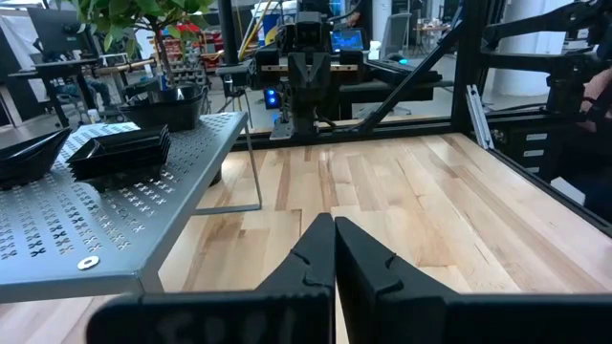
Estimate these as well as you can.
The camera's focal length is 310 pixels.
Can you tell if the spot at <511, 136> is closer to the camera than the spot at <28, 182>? No
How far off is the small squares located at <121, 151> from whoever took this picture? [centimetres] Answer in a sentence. The distance between the lens and the small squares located at <121, 151> is 26.3 cm.
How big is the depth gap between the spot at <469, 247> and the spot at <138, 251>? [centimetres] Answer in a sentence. The distance from the camera to the spot at <469, 247> exceeds that to the spot at <138, 251> by 19.9 cm.
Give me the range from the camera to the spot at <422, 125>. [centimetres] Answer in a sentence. The camera's distance to the spot at <422, 125> comes out to 74.1 cm.
